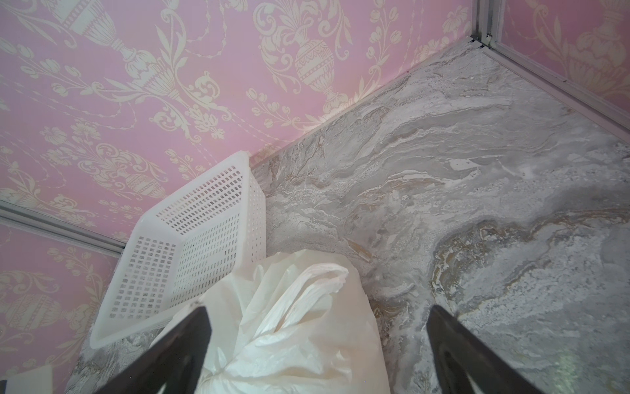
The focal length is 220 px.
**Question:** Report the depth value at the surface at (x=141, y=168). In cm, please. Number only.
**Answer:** 57.8

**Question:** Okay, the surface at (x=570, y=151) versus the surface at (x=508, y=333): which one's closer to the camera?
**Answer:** surface at (x=508, y=333)

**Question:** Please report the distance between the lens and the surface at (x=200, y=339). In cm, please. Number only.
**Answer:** 8.8

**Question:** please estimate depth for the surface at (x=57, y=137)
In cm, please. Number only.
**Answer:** 48.7

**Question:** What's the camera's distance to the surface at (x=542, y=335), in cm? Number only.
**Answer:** 20.5

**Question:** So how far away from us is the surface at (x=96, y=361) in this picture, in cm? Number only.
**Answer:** 52.3

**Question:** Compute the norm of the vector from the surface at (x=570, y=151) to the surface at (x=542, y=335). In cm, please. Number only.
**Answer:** 20.2

